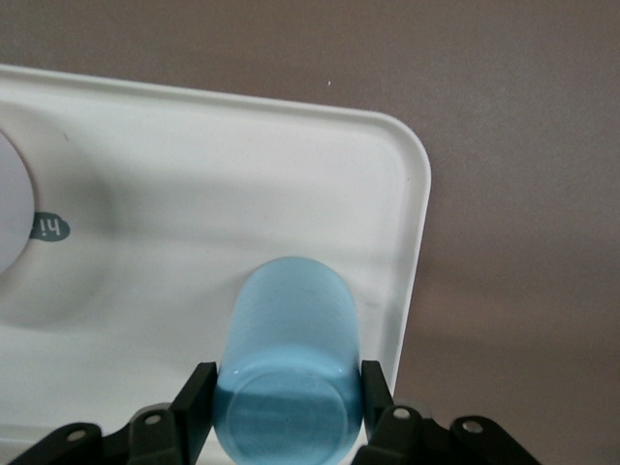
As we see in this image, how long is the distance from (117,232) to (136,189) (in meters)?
0.025

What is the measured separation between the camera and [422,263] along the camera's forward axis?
21.0 centimetres

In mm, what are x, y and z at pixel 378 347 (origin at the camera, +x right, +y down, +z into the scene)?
(38, 64, 216)

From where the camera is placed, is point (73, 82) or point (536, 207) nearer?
point (73, 82)

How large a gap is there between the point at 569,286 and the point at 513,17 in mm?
149

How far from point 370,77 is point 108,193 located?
0.487ft

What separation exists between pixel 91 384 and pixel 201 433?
0.398 feet

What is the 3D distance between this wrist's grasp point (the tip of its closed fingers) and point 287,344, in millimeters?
42

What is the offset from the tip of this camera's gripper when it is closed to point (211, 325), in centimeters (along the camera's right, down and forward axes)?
(-4.7, -1.3, 4.7)

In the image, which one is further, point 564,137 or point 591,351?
point 591,351

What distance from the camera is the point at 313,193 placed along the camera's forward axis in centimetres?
19.8

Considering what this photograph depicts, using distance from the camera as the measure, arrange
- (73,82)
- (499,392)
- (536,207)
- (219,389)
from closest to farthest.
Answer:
(219,389) < (73,82) < (536,207) < (499,392)

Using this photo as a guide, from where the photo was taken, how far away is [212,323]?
211 millimetres

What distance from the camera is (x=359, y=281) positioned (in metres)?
0.208

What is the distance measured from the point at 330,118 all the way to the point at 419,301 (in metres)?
0.113

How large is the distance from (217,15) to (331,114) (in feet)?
0.241

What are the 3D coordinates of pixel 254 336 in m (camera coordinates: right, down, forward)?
(-0.022, 0.037, 0.139)

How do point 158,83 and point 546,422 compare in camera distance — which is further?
point 546,422

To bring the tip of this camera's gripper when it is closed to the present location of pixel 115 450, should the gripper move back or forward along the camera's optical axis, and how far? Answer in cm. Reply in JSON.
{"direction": "back", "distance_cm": 5.9}

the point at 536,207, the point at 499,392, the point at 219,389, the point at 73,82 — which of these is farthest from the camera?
the point at 499,392

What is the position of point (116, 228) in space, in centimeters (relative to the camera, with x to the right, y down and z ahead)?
(-10.5, -0.5, 19.9)

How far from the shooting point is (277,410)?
0.128 meters

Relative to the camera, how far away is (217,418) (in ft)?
0.430

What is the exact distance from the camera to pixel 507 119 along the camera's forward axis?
0.643ft

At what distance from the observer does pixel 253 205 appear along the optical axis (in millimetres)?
199

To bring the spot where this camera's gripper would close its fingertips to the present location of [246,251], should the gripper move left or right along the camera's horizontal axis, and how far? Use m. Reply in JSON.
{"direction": "left", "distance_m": 0.026}

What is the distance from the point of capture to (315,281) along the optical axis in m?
0.183
